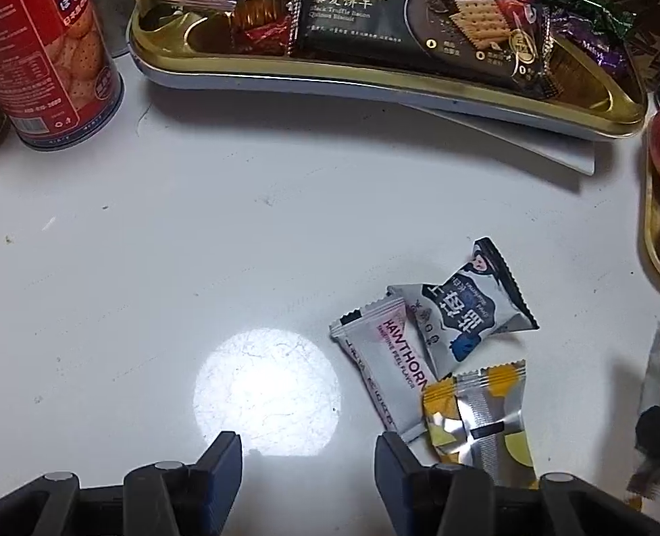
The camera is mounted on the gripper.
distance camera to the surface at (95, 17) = 227 mm
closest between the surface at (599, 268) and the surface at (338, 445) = the surface at (338, 445)
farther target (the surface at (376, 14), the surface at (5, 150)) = the surface at (5, 150)
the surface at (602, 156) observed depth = 296 mm
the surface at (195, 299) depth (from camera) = 236 mm
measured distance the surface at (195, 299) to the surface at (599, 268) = 223 mm
